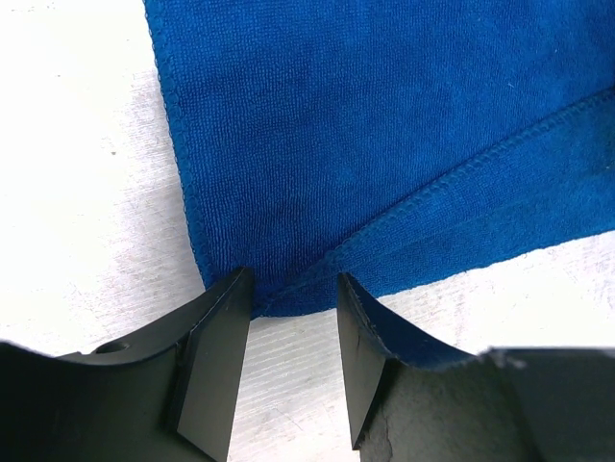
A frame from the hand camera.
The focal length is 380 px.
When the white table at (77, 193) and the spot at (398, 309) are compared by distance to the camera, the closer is the white table at (77, 193).
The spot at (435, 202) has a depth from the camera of 6.3 inches.
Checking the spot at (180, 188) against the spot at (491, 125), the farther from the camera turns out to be the spot at (491, 125).
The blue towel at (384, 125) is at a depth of 5.7 inches.
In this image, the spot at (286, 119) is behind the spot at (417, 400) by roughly 3.3 inches.
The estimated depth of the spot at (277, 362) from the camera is 6.8 inches.
